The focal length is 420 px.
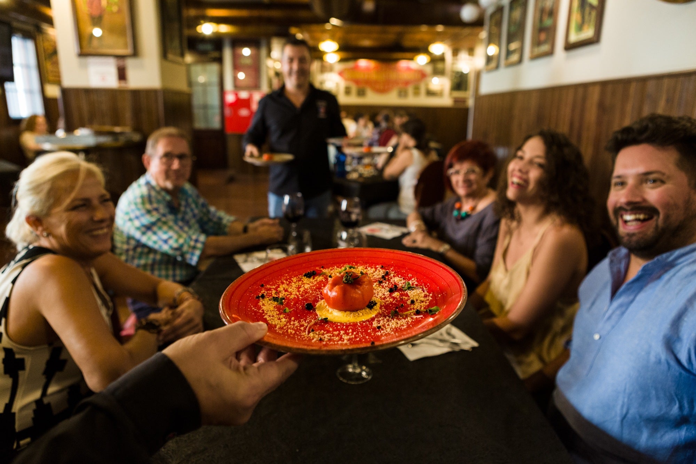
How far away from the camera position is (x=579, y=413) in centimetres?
122

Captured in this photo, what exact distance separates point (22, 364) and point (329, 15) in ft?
18.8

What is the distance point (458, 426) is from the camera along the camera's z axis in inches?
36.0

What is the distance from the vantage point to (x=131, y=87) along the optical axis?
4953mm

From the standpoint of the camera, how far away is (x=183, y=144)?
234cm

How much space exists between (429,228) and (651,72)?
1.56 metres

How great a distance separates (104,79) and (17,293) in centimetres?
466

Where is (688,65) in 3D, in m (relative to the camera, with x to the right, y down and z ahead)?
(1.73, -0.85, 2.14)

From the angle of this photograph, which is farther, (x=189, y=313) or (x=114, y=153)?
(x=114, y=153)

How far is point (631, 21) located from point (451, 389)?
108 inches

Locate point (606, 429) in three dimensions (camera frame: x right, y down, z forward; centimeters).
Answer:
(70, 53, 113)

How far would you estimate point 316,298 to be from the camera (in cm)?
86

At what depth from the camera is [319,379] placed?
1076 millimetres

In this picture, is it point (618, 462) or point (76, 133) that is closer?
point (618, 462)

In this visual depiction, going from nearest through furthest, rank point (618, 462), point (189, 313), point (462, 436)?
point (462, 436) < point (618, 462) < point (189, 313)

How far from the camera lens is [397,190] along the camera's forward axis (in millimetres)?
4703

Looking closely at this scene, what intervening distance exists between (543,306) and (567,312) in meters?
0.18

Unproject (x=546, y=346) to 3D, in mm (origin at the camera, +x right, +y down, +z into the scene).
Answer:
(839, 485, 1776)

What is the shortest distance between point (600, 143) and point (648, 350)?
2.37 m

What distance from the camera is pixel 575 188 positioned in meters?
1.85

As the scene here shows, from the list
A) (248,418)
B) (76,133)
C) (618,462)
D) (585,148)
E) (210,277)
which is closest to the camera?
(248,418)

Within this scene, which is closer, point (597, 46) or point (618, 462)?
point (618, 462)

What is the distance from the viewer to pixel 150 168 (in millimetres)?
2295
